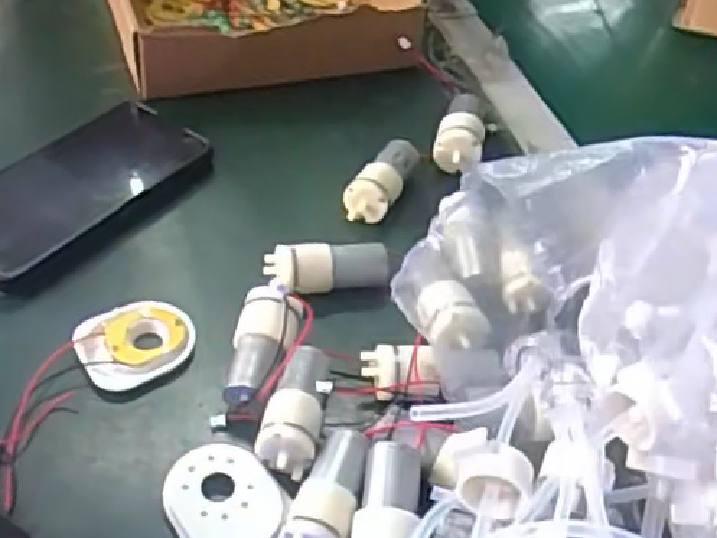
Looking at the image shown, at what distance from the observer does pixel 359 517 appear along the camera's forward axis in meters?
0.363

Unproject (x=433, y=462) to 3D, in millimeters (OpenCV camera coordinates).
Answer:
(33, 85, 391)

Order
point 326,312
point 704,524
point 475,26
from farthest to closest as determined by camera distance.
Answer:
point 475,26 > point 326,312 > point 704,524

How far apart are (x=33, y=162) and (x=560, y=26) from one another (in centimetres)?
64.8

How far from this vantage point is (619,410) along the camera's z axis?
356mm

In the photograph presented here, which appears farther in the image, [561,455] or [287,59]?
[287,59]

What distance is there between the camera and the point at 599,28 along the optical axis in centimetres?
94.3

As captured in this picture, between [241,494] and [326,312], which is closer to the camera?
[241,494]

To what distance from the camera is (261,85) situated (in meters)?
0.616

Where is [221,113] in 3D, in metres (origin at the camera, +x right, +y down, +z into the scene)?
(-0.092, -0.105, 0.590)

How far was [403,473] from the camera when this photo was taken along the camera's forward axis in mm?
395

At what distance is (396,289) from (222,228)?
0.559ft

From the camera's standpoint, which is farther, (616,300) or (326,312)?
(326,312)

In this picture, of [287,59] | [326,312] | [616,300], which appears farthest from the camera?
[287,59]

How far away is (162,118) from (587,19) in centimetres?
55.3

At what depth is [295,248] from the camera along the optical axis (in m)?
0.468

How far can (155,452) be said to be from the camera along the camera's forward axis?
416 millimetres

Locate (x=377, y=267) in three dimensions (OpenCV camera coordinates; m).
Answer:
(0.010, -0.001, 0.478)

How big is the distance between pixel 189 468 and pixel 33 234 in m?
0.168

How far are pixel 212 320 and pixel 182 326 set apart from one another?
16 millimetres

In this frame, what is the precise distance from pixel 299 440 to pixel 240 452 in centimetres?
2.9

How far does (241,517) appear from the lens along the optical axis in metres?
0.375

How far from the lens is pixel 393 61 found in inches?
24.76
